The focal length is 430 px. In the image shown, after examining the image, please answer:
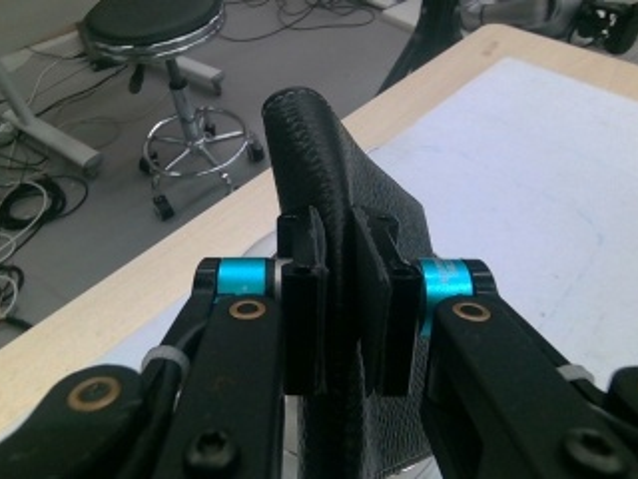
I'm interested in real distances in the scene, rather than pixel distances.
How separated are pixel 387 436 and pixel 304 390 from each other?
46 millimetres

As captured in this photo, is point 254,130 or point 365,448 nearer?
point 365,448

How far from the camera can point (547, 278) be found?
33.1 centimetres

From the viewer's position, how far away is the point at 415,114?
481 millimetres

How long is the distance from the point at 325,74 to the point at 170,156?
2.317 feet

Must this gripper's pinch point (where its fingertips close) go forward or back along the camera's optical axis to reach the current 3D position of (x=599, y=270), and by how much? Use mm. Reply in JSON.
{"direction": "forward", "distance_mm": 222}

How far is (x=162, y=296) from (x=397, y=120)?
0.305 metres

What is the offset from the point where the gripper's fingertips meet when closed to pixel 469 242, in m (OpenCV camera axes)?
(0.117, -0.005, 0.240)

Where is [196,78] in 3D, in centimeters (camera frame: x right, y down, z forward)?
(-47.2, -61.5, 163.2)

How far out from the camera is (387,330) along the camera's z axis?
8.3 cm

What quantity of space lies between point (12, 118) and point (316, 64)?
3.707 feet

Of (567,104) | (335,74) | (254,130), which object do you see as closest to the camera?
(567,104)

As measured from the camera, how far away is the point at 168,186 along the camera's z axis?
1.289 m

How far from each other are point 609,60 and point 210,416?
2.148ft

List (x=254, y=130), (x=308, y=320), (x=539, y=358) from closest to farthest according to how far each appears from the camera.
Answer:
(x=539, y=358), (x=308, y=320), (x=254, y=130)

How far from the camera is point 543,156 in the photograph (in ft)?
1.370

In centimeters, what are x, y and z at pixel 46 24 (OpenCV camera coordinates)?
(-89.6, -70.5, 136.5)

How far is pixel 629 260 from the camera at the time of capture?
0.342m

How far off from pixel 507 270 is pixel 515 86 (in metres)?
0.257

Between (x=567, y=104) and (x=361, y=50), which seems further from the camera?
(x=361, y=50)

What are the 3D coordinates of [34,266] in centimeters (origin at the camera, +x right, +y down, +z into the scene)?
(-77.6, 7.4, 113.3)

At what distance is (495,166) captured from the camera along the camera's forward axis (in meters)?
0.410

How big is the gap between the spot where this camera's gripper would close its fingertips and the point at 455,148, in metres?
0.351

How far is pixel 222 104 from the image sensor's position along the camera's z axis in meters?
1.560

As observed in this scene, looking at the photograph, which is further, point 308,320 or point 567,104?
point 567,104

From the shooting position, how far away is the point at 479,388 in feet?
0.193

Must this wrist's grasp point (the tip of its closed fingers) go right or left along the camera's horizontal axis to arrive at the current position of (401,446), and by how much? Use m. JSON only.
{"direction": "right", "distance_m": 0.021}
